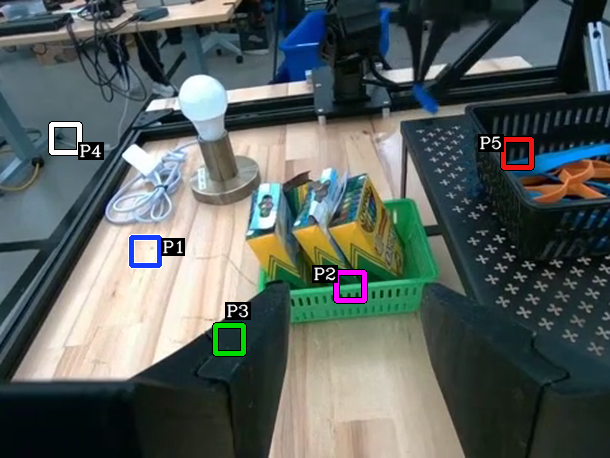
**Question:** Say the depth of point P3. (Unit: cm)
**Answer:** 7.4 centimeters

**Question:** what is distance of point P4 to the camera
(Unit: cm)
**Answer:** 277.5 centimeters

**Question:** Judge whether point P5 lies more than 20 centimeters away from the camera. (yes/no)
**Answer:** Yes

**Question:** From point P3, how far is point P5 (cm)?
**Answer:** 27.8 centimeters

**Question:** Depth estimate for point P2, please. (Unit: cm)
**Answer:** 35.0 centimeters

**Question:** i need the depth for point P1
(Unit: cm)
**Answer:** 50.1 centimeters

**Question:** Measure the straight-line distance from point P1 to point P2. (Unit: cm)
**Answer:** 27.6 centimeters

